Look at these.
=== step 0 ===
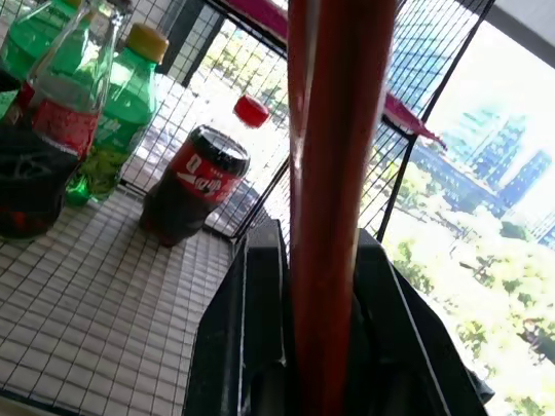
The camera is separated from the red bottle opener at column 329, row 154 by 5.1 centimetres.
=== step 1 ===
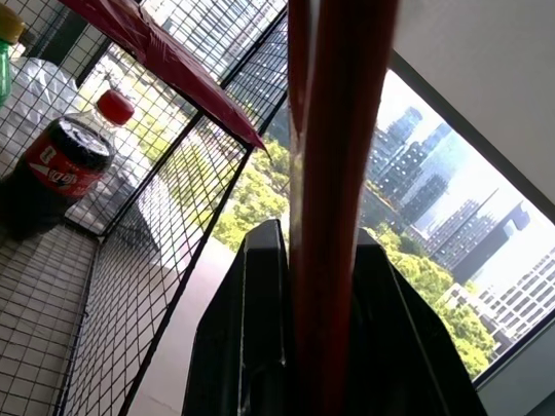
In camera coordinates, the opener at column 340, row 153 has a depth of 5.1 centimetres.
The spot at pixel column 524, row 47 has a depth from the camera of 72.3 centimetres.
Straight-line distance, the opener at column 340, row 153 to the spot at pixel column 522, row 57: 84.5 centimetres.
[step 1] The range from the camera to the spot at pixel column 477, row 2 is 68.6 centimetres.
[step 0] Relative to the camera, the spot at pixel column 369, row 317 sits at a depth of 6.4 centimetres.
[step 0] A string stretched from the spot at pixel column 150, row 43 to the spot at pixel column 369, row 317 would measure 28.7 centimetres.
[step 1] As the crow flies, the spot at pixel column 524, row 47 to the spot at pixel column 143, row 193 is 69.8 centimetres.
